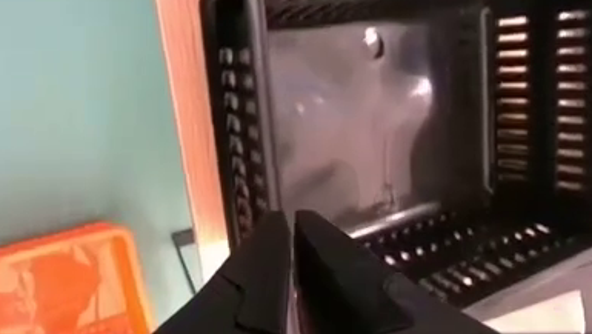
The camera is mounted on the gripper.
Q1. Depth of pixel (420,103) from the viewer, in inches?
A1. ~9.0 in

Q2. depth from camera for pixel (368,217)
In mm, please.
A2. ~228 mm

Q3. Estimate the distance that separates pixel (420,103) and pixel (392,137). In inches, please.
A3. ~0.8 in

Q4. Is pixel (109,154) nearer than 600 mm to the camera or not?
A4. yes

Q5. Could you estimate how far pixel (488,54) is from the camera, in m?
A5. ~0.237 m

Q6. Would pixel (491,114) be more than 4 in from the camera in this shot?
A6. yes

